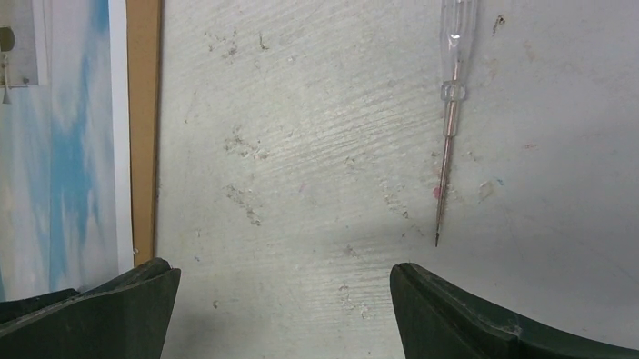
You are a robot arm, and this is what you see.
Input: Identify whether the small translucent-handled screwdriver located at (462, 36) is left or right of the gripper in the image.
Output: Right
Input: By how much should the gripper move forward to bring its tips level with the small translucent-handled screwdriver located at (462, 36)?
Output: Approximately 8.5 centimetres
